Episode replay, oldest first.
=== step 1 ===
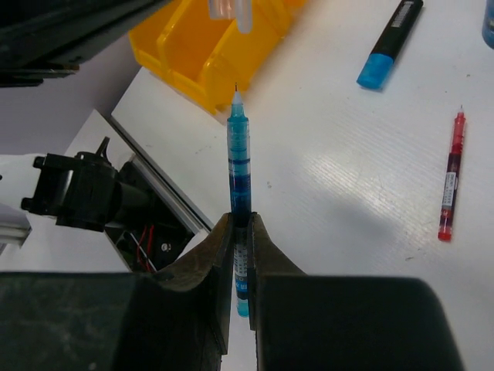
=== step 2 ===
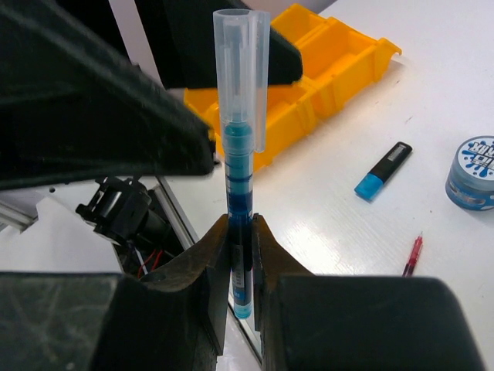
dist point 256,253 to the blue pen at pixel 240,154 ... 3 cm.
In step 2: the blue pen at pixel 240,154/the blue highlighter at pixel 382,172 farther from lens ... The blue highlighter.
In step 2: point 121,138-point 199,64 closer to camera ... Point 121,138.
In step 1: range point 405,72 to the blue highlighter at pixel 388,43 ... 4 cm.
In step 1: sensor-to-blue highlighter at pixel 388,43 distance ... 31 cm.
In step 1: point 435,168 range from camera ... 27 cm.
